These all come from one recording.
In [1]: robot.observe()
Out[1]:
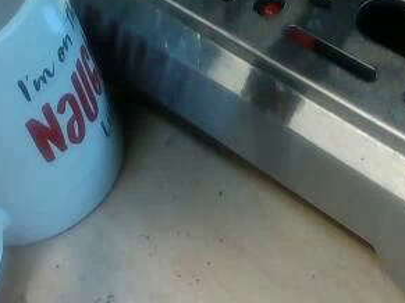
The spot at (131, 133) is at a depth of 34.1 centimeters.
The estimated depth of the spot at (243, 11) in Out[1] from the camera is 29.0 centimeters.
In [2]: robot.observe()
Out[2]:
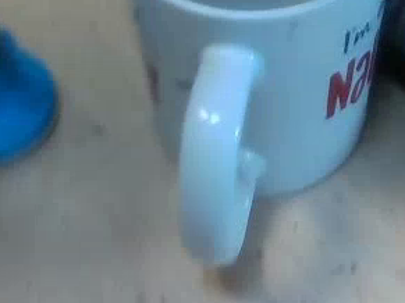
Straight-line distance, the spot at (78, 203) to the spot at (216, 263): 7.7 centimeters.
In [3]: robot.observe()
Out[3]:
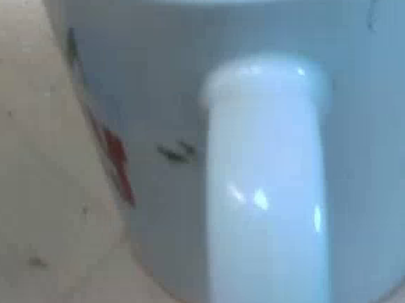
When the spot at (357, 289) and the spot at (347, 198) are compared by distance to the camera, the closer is the spot at (347, 198).
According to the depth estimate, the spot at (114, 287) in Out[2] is 28.8 centimeters from the camera.
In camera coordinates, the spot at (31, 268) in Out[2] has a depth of 29.5 centimeters.
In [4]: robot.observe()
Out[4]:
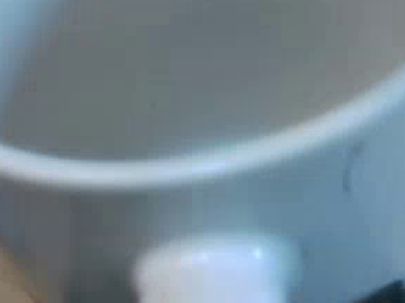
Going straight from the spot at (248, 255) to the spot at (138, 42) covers 7.9 centimeters.
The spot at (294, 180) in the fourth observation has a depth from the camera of 8.6 centimeters.
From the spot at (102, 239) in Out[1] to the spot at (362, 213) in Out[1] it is 10.2 centimeters.
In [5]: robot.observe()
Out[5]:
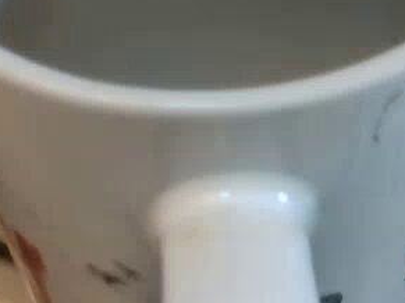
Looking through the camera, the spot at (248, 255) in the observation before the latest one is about 9.0 centimeters away.
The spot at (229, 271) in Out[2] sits 28.8 centimeters from the camera.
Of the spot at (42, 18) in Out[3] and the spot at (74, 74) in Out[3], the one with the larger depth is the spot at (42, 18) in Out[3].
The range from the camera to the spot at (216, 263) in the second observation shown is 25.1 centimeters.
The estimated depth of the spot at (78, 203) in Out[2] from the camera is 30.9 centimeters.
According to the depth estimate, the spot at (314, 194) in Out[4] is 8.9 centimeters from the camera.
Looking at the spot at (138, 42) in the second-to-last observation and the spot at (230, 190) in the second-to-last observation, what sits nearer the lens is the spot at (230, 190) in the second-to-last observation.
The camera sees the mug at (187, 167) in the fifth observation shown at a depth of 9.5 centimeters.
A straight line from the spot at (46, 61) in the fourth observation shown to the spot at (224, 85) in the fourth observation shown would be 3.8 centimeters long.
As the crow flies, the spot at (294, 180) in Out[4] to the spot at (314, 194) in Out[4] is 0.4 centimeters.
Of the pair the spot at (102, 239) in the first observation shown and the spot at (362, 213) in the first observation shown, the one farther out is the spot at (102, 239) in the first observation shown.
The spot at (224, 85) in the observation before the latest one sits 16.9 centimeters from the camera.
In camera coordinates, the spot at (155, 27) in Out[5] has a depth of 17.1 centimeters.
